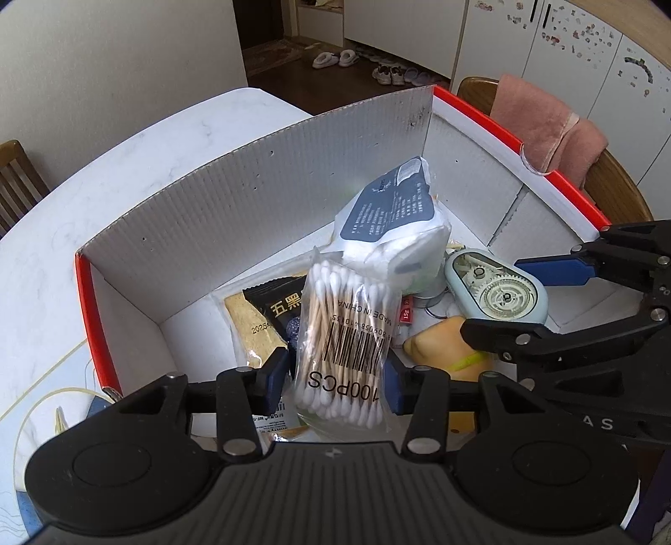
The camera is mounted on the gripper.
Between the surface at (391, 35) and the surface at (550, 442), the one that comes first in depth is the surface at (550, 442).
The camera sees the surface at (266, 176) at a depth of 19.0 centimetres.
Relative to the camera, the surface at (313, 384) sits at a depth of 12.9 centimetres.
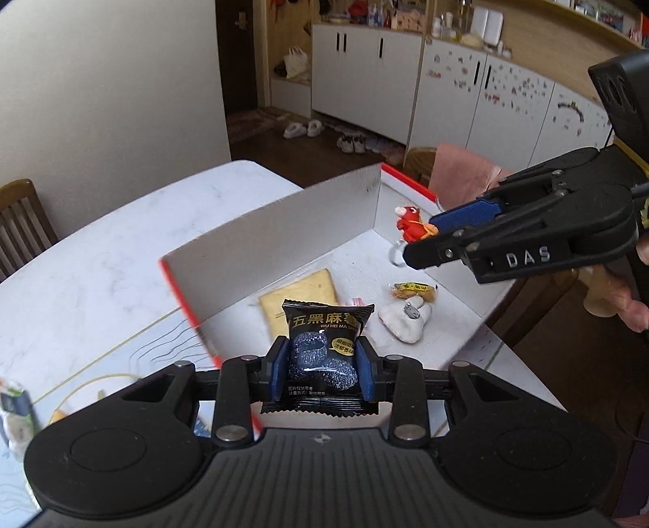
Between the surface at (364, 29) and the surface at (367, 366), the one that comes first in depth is the surface at (367, 366).
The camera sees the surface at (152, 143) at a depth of 100.4 centimetres.
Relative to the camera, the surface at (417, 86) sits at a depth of 159.1 centimetres.
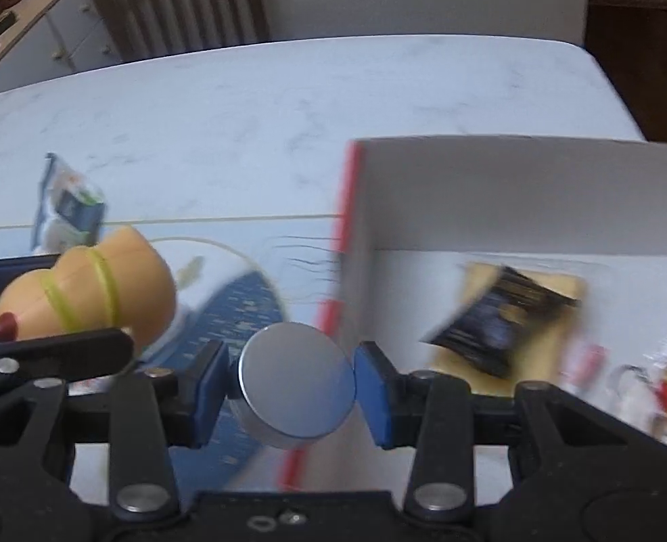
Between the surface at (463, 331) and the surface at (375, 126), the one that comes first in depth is the surface at (463, 331).
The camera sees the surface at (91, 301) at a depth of 16.0 centimetres.
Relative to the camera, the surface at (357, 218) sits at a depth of 29.6 centimetres.
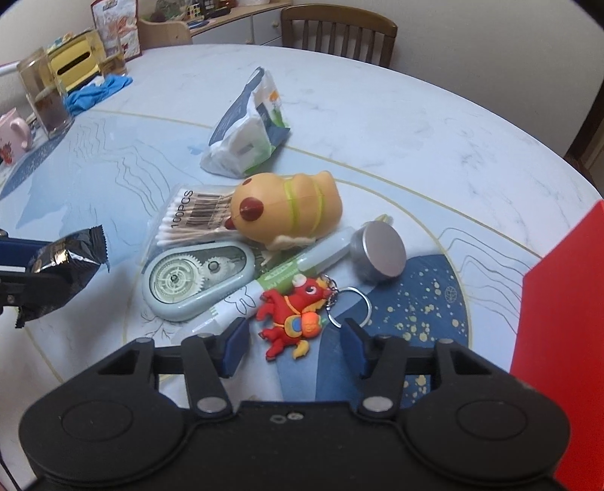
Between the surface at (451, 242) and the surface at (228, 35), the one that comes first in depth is the surface at (451, 242).
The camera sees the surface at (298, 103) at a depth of 31.5 centimetres.
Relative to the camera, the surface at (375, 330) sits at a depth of 17.2 centimetres.
